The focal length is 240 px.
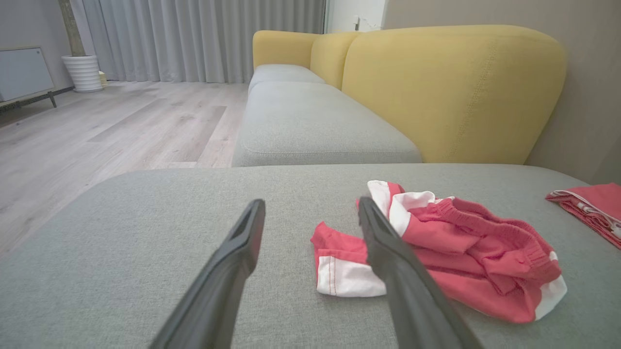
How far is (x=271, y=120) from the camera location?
29.81 inches

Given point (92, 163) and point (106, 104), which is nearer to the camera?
point (92, 163)

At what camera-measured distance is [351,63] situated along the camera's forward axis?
55.13 inches

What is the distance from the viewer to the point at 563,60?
575 mm

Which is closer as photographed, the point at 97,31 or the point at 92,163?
the point at 92,163

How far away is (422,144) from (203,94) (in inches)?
106.16

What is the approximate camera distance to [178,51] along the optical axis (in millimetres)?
3167

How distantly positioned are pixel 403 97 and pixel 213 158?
3.287 feet

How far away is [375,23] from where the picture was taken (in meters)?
1.745

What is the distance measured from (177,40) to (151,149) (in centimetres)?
260.0

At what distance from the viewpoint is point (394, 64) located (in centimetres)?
93.7

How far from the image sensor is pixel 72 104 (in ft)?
6.746

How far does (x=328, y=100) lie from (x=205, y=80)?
10.030ft

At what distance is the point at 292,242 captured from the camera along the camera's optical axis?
0.283m

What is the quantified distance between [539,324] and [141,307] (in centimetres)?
37.7

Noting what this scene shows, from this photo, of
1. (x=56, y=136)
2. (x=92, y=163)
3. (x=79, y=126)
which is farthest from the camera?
(x=79, y=126)

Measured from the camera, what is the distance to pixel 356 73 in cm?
133.5

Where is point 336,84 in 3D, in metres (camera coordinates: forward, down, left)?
(1.681, -0.720, -0.186)

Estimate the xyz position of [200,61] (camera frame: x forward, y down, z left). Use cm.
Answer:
(326.8, -173.8, 153.8)

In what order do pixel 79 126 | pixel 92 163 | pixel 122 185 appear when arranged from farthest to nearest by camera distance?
pixel 79 126
pixel 92 163
pixel 122 185

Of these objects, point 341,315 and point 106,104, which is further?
point 106,104

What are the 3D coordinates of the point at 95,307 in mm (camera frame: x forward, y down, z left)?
(206, 112, 196)

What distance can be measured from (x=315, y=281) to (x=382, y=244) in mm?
181
